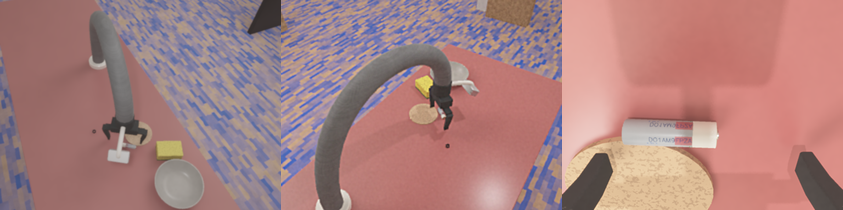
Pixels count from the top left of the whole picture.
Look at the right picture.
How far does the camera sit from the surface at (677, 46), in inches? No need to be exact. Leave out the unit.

4

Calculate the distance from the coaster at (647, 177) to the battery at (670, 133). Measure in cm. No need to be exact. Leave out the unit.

5

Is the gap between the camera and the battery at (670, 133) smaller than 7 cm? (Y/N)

N.

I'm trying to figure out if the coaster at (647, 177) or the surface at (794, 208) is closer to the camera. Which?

coaster at (647, 177)

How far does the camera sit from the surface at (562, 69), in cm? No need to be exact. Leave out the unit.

11

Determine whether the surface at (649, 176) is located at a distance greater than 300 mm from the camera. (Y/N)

N.

